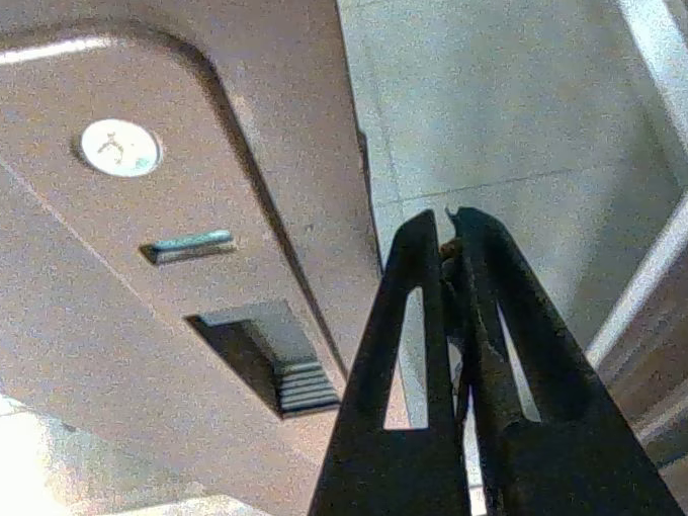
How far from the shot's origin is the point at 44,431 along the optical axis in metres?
1.281

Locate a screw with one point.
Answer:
[120, 148]

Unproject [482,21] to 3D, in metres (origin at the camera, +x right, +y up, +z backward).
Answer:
(0.349, 0.595, -1.606)

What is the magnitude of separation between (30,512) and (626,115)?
1453 mm

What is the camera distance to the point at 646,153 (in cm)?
136.7

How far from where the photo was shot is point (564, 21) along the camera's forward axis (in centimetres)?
156.8

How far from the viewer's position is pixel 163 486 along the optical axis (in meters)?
1.221

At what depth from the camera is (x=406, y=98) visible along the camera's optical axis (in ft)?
5.034

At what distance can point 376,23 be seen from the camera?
1.652m

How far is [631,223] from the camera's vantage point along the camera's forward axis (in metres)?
1.306

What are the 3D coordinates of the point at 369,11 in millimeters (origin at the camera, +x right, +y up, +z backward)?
(69, 638, -1673)

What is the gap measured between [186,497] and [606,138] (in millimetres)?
1135

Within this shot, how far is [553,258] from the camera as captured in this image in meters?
1.300
